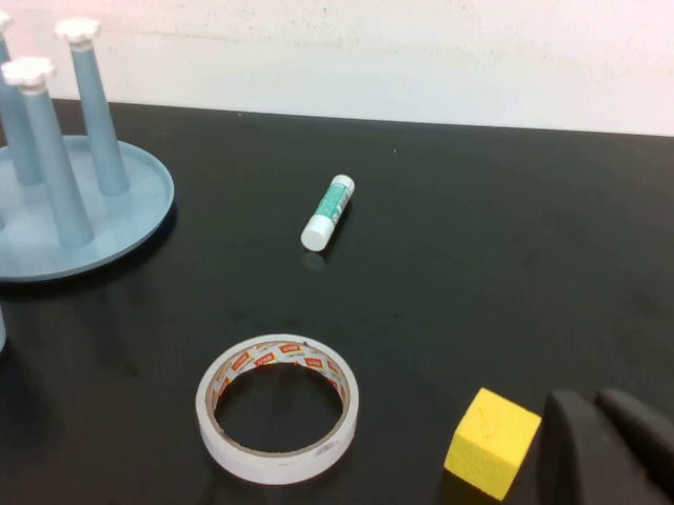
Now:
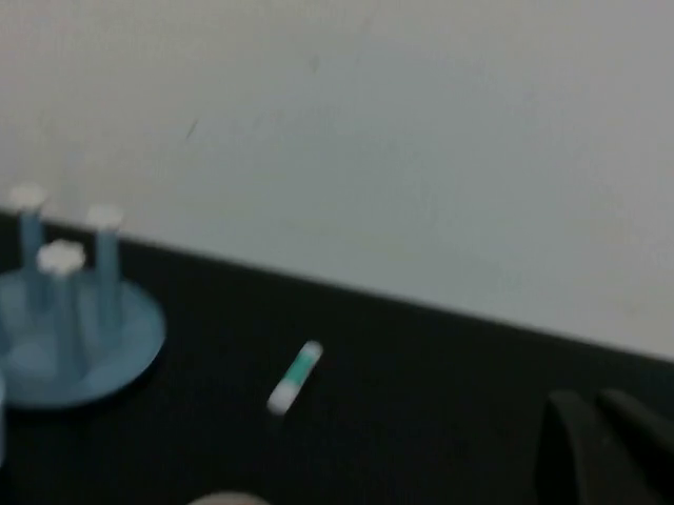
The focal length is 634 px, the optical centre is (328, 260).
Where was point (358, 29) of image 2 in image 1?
out of view
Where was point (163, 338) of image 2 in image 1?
[173, 197]
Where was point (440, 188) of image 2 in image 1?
out of view
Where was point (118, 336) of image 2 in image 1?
[122, 201]
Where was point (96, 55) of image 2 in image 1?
out of view
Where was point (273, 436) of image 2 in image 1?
[314, 271]
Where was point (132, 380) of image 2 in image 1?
[144, 239]
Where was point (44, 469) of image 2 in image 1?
[58, 335]
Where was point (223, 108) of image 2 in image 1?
out of view
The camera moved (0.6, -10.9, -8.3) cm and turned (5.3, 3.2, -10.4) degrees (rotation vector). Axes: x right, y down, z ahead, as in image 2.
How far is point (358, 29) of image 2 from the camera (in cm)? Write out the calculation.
In image 1: out of view, so can't triangulate
Estimated depth ≈ 64.3 cm
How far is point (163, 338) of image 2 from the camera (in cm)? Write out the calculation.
In image 1: (173, 197)
Lens distortion: small
Corrected for the turn = (173, 197) rotated by (-5.3, -3.2, 10.4) degrees = (145, 225)
Disparity in y = 225 − 338 = -113 px
Pixels from centre = 225 − 260 = -35 px
Depth = (focal length × move down − pixels from centre × move ahead) ÷ disparity = (634 × (-10.9) − (-35) × (-8.3)) ÷ (-113) = (-6910.6 − 290.5) ÷ (-113) = -7201.1 ÷ (-113) = 63.7 cm
